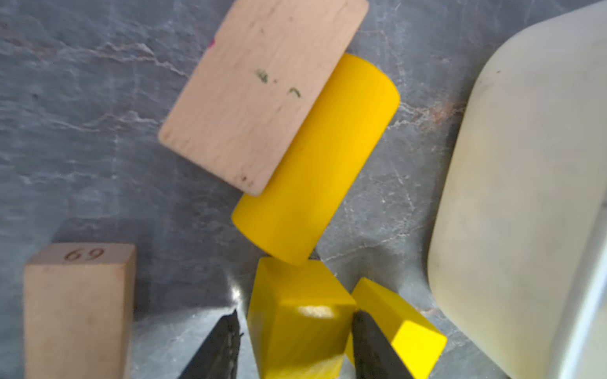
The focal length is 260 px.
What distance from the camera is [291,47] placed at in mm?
66

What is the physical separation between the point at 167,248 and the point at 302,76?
73 mm

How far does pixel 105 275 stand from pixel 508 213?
13.6cm

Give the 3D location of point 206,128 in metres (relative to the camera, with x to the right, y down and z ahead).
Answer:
(-0.024, -0.014, 0.063)

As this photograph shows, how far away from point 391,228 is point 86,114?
0.422 feet

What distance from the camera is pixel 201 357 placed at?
7.1 cm

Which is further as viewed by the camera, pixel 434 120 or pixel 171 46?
pixel 434 120

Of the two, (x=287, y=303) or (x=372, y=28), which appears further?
(x=372, y=28)

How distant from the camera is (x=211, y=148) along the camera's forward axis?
0.212 feet

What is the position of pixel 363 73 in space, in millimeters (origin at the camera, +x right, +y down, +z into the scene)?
(17, -32, 77)

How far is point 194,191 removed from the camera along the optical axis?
9.3cm

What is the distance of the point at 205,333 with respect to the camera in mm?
107

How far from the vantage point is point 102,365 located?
8.0cm

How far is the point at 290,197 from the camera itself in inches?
3.12

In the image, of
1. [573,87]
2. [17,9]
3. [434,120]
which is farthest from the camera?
[434,120]

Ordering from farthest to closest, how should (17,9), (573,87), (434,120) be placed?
(434,120)
(573,87)
(17,9)

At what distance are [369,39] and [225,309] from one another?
0.118 meters

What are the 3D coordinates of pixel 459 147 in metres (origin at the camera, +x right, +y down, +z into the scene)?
(0.072, -0.018, 0.127)

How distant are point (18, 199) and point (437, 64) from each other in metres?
0.163

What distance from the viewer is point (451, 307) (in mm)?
126

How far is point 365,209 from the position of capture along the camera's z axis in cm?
12.4

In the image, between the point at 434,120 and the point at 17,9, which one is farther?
the point at 434,120

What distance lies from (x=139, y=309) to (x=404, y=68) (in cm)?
13.8
